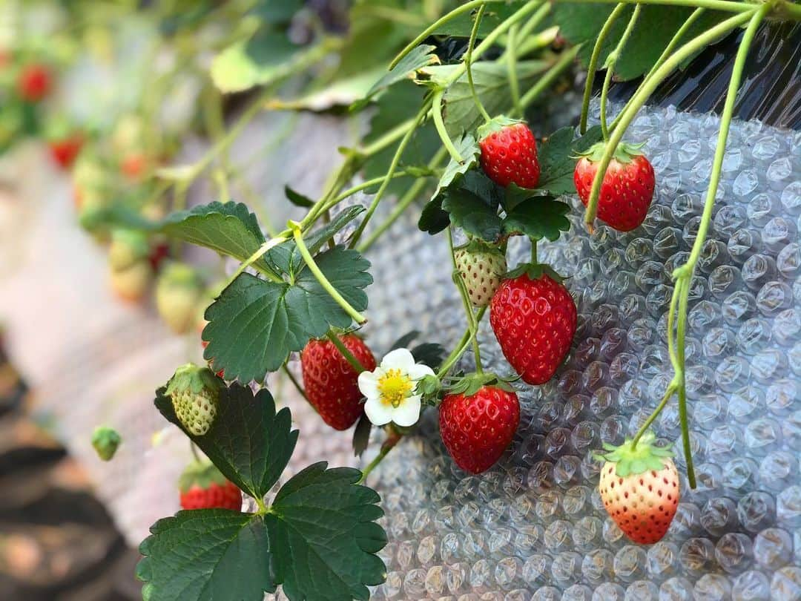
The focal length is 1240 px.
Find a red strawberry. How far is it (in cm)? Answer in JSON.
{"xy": [533, 321], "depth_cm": 43.5}
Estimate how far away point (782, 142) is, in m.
0.443
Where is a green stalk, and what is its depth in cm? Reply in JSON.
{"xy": [647, 94], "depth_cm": 39.8}
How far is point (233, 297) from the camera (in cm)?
44.7
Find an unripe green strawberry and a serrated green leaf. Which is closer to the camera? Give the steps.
Unripe green strawberry: at (640, 489), depth ≈ 38.9 cm
Serrated green leaf: at (281, 314), depth ≈ 44.1 cm
Compare the depths: 38.9 < 44.1
Answer: unripe green strawberry
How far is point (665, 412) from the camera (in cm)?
42.8
